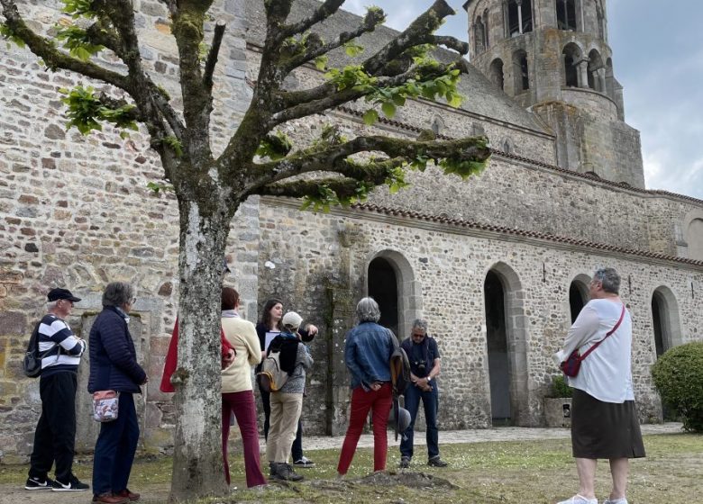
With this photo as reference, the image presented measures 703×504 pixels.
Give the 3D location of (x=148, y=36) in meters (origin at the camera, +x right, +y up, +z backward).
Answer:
(-2.59, 2.75, -8.43)

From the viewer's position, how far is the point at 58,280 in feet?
24.7

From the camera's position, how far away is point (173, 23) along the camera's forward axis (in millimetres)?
5273

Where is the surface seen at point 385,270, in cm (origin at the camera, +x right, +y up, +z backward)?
(86, -47, -1675)

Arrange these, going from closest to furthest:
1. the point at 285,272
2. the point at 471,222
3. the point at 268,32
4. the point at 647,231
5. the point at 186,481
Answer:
1. the point at 186,481
2. the point at 268,32
3. the point at 285,272
4. the point at 471,222
5. the point at 647,231

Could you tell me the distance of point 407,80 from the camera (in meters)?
5.39

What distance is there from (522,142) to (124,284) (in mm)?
21389

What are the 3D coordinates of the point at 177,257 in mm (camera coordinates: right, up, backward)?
(-2184, -73, -8281)

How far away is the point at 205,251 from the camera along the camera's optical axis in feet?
15.3

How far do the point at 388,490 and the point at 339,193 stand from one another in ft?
8.64

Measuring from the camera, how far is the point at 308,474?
6227mm

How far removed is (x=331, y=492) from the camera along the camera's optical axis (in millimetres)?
4535

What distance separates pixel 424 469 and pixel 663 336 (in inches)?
558

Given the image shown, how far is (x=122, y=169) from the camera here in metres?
8.13

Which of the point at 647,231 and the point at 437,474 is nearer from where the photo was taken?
the point at 437,474

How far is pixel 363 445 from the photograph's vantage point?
9578mm

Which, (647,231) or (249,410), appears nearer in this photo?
(249,410)

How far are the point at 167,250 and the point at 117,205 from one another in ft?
2.62

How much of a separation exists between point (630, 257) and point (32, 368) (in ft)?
50.8

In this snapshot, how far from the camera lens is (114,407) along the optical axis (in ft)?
15.6

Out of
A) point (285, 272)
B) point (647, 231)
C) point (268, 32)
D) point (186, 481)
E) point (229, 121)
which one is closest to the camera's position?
point (186, 481)

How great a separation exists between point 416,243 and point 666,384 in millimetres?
5506

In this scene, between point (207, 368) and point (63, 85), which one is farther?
point (63, 85)
